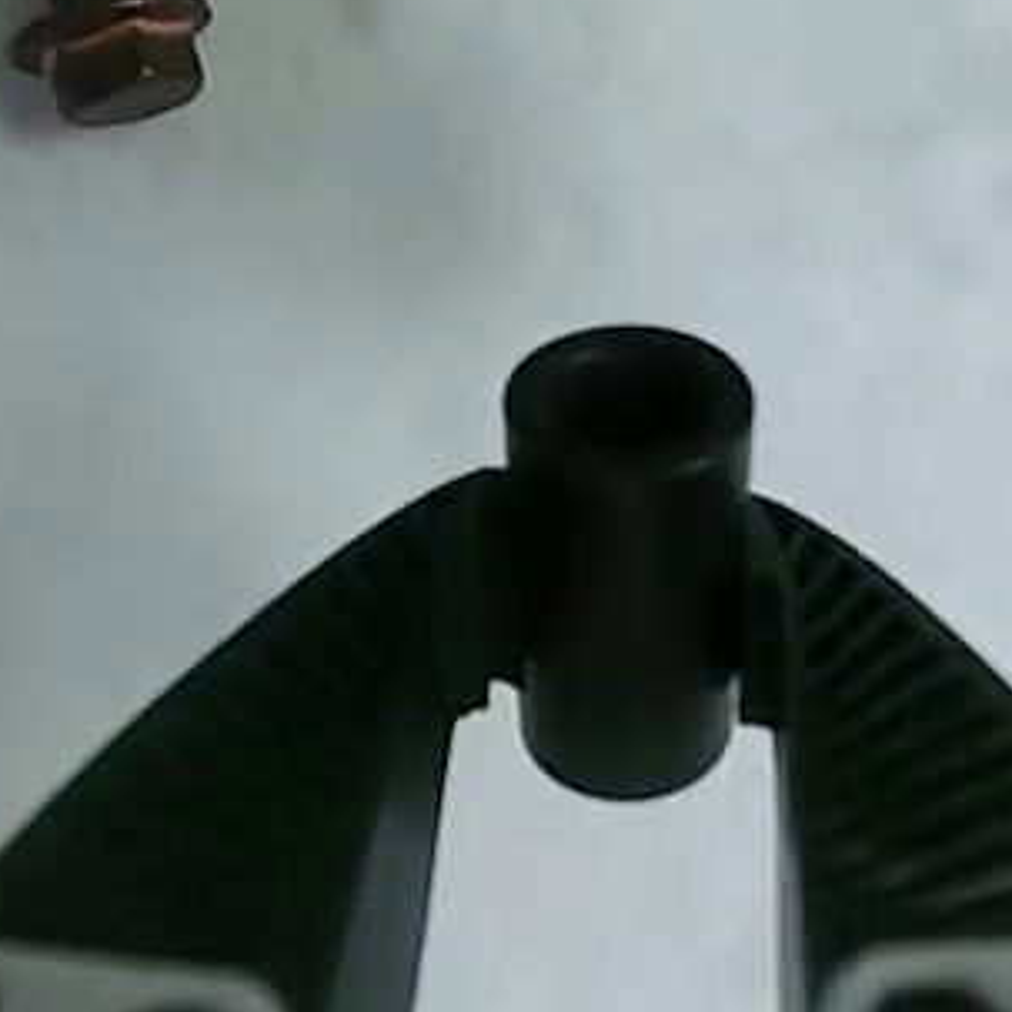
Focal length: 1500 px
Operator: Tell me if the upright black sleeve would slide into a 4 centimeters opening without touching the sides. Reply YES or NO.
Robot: YES
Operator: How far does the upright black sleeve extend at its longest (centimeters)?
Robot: 4.1 centimeters
